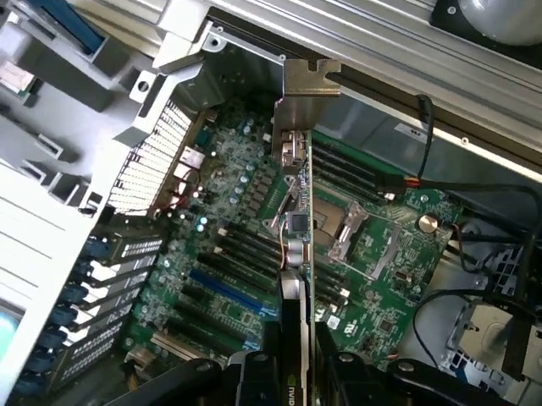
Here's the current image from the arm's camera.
[request] Which sits further from the lens, the spot at pixel (x=121, y=112) or the silver bracket at (x=309, y=85)?
[reply] spot at pixel (x=121, y=112)
[request] what is distance between the silver bracket at (x=309, y=85) and the spot at pixel (x=224, y=194)
(in centimeters)
[reply] 27.5
[request] How far do you reckon the spot at pixel (x=320, y=37) is from the spot at pixel (x=207, y=116), in centimeters?
[reply] 17.3
[request] Could you work out the distance between the spot at pixel (x=73, y=59) and the spot at pixel (x=236, y=144), in centimeters?
[reply] 24.2
[request] What's the distance to the spot at pixel (x=320, y=37) from the camera position, in centimeters?
[reply] 40.4
